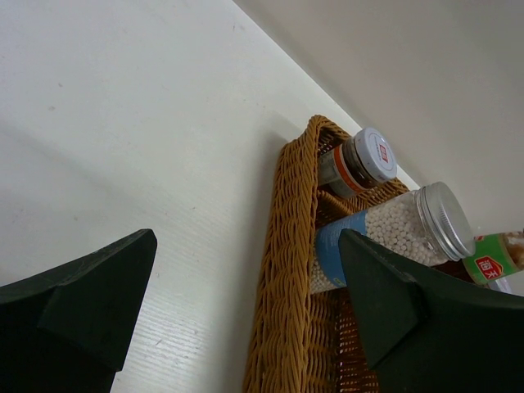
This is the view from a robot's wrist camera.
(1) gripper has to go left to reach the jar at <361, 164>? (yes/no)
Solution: No.
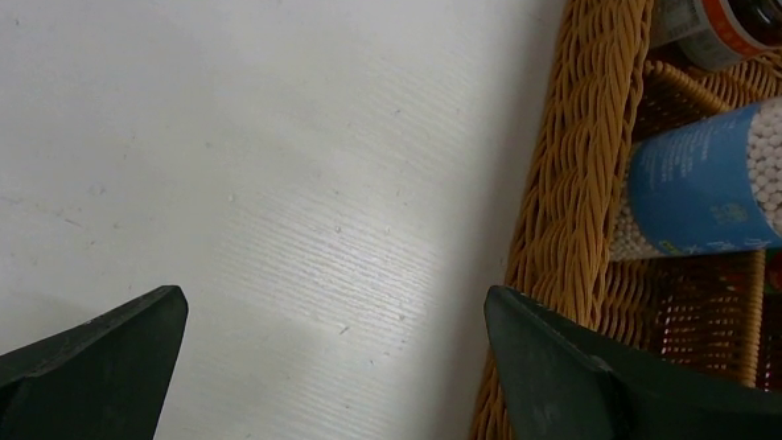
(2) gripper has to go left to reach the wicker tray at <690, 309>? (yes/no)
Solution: No.
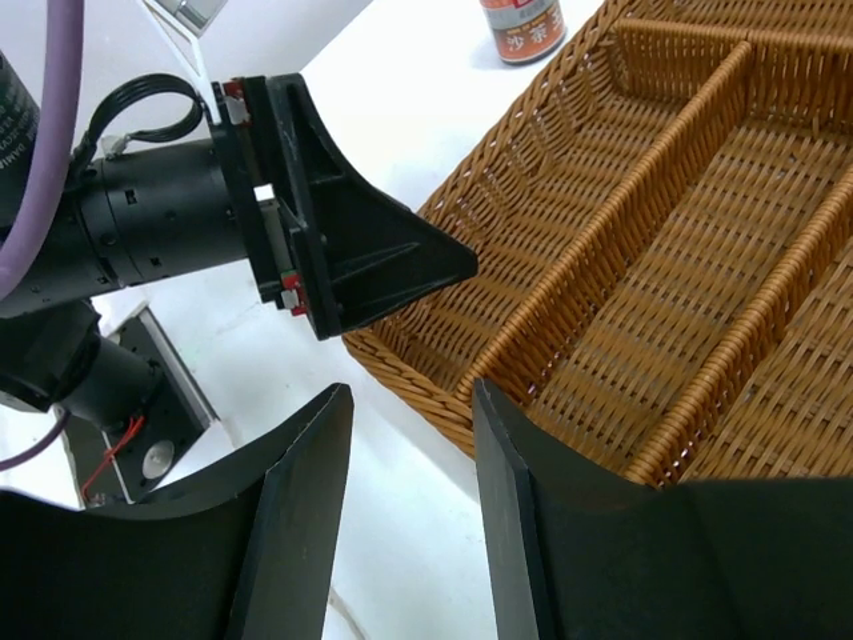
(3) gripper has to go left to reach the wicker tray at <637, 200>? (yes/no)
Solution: No.
